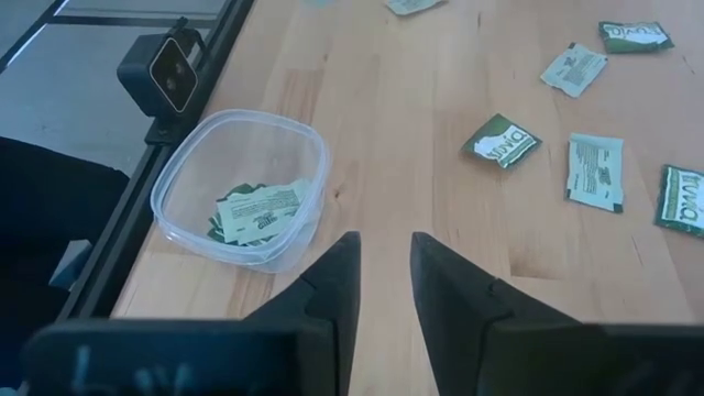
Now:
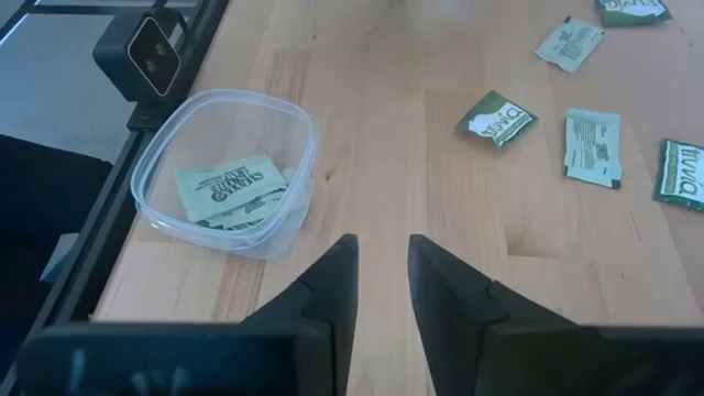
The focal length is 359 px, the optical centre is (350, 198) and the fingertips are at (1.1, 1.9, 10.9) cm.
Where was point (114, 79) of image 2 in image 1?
[135, 95]
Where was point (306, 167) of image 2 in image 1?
[317, 185]
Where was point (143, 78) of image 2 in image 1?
[162, 95]
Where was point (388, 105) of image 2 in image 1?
[397, 125]
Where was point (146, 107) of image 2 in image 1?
[164, 122]
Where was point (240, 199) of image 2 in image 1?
[254, 215]
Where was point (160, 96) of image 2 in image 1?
[177, 112]
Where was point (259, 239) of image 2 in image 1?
[270, 255]
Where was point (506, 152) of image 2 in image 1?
[511, 175]
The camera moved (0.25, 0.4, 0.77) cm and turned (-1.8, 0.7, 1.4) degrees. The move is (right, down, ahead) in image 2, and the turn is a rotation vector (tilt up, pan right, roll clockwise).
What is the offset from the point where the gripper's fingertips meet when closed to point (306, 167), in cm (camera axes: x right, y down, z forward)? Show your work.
Match in image 1: (317, 185)
Lens distortion: small
Corrected for the turn = (317, 185) rotated by (1.8, -0.7, -1.4) degrees = (312, 175)
Shift in y = 175 - 167 = 8 px, too small to triangulate
Depth ≈ 18.2 cm
Right of the camera = (x - centre x) × depth / focal length = (306 - 350) × 18.2 / 359 = -2.2 cm
Down from the camera = (y - centre y) × depth / focal length = (167 - 198) × 18.2 / 359 = -1.6 cm
From the fingertips = (right, down, depth) - fingertips = (-2.2, -1.6, 18.2) - (1.1, 1.9, 10.9) = (-3.3, -3.5, 7.3) cm
Between the fingers? no
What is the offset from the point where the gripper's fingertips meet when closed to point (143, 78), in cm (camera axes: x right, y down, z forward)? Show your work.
Match in image 1: (162, 95)
Lens distortion: small
Corrected for the turn = (162, 95) rotated by (1.8, -0.7, -1.4) degrees = (152, 87)
Shift in x = 152 - 143 = 9 px, too small to triangulate
Depth ≈ 24.3 cm
Right of the camera ≈ -14.2 cm
Down from the camera ≈ -8.2 cm
From the fingertips = (right, down, depth) - fingertips = (-14.2, -8.2, 24.3) - (1.1, 1.9, 10.9) = (-15.3, -10.1, 13.4) cm
Between the fingers? no
